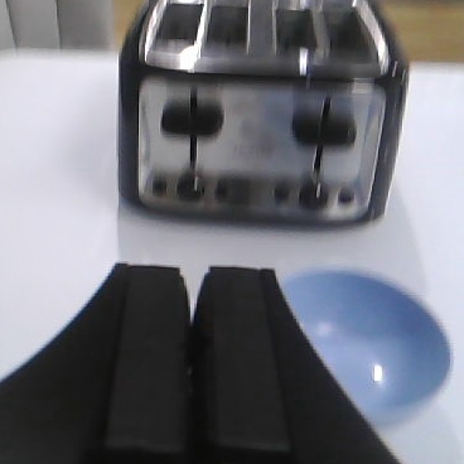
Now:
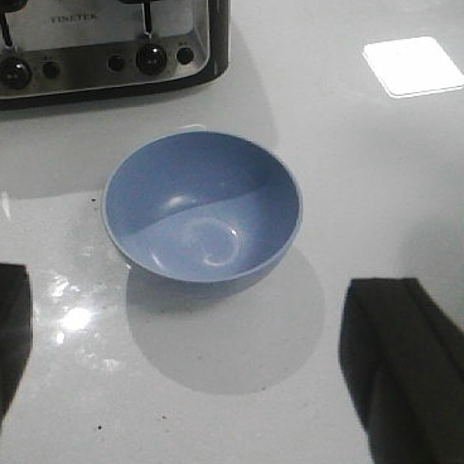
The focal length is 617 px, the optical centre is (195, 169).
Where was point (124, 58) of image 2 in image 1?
[289, 190]
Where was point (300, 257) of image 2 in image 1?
[443, 418]
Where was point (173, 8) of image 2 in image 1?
[343, 156]
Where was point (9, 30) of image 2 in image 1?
[196, 153]
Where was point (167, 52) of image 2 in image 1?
[329, 191]
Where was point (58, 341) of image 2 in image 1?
hidden
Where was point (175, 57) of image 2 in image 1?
[336, 196]
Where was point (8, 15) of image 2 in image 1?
[198, 141]
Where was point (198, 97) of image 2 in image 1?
[349, 238]
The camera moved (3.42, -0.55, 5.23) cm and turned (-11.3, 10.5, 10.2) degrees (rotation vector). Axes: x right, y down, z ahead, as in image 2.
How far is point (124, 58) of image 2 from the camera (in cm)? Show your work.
Match in image 1: (289, 190)
Lens distortion: small
With the camera's turn undone = (289, 190) rotated by (11.3, -10.5, -10.2) degrees = (167, 61)
Disparity in x = 167 - 124 = 43 px
Pixels from centre = 167 - 195 = -28 px
Depth = (focal length * move right - pixels from centre * move ahead) / disparity = (617 * 3.42 - (-28) * 5.23) / 43 = (2110.14 - (-146.44)) / 43 = 2256.58 / 43 = 52.5 cm
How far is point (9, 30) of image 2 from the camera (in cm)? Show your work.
Match in image 1: (196, 153)
Lens distortion: small
With the camera's turn undone = (196, 153) rotated by (11.3, -10.5, -10.2) degrees = (66, 38)
Disparity in x = 66 - 9 = 57 px
Pixels from centre = 66 - 195 = -129 px
Depth = (focal length * move right - pixels from centre * move ahead) / disparity = (617 * 3.42 - (-129) * 5.23) / 57 = (2110.14 - (-674.67)) / 57 = 2784.81 / 57 = 48.9 cm
